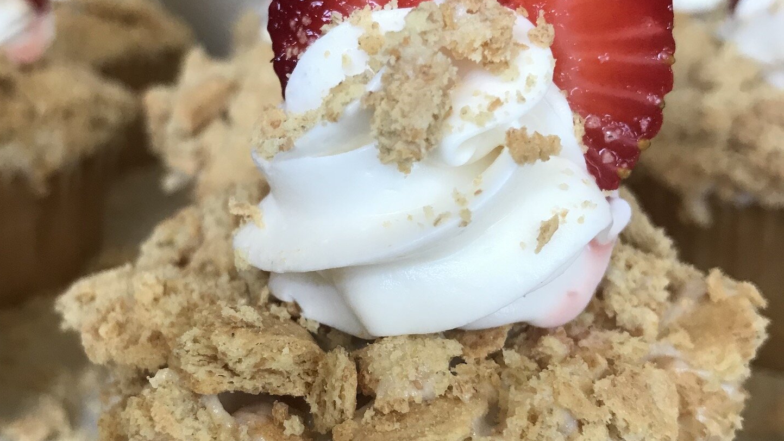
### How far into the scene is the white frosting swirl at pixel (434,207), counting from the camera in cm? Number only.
14.7

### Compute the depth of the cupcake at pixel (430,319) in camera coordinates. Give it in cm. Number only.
15.1

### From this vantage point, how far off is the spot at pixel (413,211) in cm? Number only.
14.7

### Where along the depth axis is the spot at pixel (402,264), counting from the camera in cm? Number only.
15.1

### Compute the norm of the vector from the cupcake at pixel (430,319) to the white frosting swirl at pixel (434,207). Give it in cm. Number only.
1.3

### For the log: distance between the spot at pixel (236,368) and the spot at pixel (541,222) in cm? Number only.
3.6

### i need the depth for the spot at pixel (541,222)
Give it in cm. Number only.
15.0

